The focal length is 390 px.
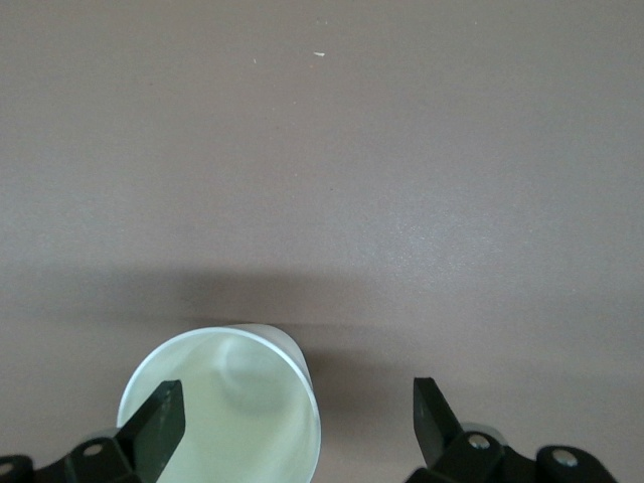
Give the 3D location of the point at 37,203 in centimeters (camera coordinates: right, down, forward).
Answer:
(-17.1, -2.3, 23.0)

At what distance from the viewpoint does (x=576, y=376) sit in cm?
21.6

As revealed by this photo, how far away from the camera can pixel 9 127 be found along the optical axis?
23.4cm

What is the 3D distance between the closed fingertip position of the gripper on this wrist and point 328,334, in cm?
5.9

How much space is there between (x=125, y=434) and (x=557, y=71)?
27.6 cm

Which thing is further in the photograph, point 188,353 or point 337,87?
point 337,87

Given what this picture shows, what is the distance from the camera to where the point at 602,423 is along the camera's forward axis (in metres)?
0.214

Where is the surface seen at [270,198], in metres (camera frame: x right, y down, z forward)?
(-0.032, -0.026, 0.227)

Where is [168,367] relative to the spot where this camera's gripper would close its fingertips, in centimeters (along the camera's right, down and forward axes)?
(-5.7, -0.6, 0.4)

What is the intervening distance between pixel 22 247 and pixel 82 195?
0.046 meters

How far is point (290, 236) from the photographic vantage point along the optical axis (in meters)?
0.225

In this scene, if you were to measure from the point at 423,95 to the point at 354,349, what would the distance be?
153 millimetres

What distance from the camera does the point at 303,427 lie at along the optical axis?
0.649 ft

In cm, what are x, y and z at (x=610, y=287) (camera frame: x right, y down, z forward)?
(16.2, 2.5, 21.9)

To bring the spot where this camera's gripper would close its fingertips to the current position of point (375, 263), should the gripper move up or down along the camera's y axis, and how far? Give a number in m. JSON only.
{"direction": "up", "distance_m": 0.048}

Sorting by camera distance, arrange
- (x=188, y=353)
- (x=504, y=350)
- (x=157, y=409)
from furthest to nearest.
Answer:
1. (x=504, y=350)
2. (x=188, y=353)
3. (x=157, y=409)

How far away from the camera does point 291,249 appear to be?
0.737ft

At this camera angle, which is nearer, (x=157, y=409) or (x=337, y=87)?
(x=157, y=409)

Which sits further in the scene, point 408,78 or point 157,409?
point 408,78

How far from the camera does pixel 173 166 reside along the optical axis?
229 millimetres

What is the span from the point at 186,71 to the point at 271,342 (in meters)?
0.174

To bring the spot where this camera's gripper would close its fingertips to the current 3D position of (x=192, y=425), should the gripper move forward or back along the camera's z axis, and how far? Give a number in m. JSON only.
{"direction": "forward", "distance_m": 0.024}

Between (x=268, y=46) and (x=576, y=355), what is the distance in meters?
0.253

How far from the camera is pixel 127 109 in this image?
233 millimetres

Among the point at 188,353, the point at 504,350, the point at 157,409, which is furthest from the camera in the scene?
the point at 504,350

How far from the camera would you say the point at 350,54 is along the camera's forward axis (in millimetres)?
231

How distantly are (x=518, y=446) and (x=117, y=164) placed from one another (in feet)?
0.924
